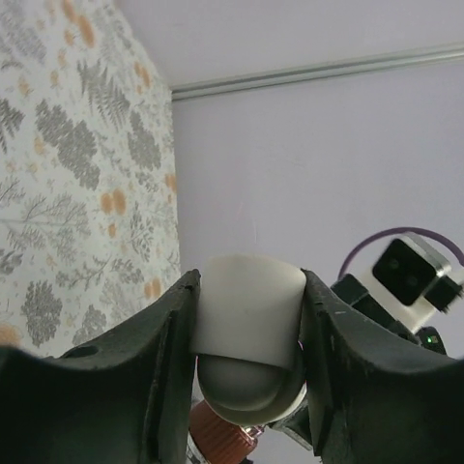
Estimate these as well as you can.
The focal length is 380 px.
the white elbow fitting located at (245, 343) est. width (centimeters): 3
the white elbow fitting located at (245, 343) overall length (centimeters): 5
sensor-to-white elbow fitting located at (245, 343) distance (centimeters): 11
